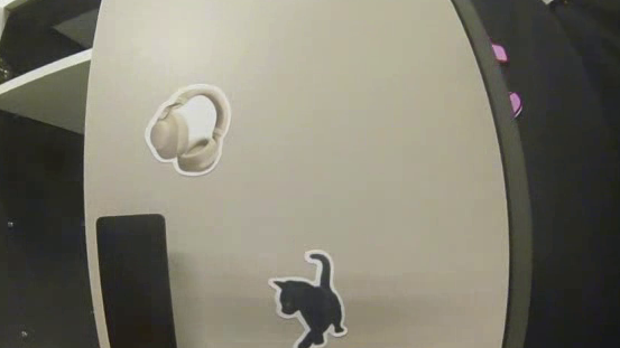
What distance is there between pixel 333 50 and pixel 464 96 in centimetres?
8.5

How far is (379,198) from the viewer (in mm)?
190

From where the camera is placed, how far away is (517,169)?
0.20m

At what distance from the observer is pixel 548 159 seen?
2.376 feet

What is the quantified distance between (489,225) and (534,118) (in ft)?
2.41

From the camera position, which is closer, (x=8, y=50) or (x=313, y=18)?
(x=313, y=18)

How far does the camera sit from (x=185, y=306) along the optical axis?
175mm

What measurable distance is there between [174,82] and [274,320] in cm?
16.7

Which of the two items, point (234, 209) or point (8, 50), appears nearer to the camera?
point (234, 209)

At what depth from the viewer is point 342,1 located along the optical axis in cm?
21.4

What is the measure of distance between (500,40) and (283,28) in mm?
822

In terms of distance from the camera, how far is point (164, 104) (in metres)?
0.20

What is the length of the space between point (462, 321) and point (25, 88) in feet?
1.50

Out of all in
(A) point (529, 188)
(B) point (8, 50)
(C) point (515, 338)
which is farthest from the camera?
(A) point (529, 188)

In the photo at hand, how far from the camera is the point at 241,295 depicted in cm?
17.8

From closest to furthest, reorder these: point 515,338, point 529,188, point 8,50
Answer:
point 515,338 < point 8,50 < point 529,188

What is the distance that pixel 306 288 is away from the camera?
0.18 metres

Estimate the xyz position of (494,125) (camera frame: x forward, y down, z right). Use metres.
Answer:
(0.201, -0.036, 0.115)

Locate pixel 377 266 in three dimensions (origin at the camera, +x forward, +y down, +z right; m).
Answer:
(0.183, 0.055, 0.037)

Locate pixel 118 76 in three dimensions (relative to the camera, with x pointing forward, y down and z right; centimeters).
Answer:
(19.9, -7.5, -11.8)

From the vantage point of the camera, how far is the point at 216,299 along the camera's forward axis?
0.580 ft

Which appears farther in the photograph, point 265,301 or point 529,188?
point 529,188

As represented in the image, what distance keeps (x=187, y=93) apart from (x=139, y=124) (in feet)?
0.12
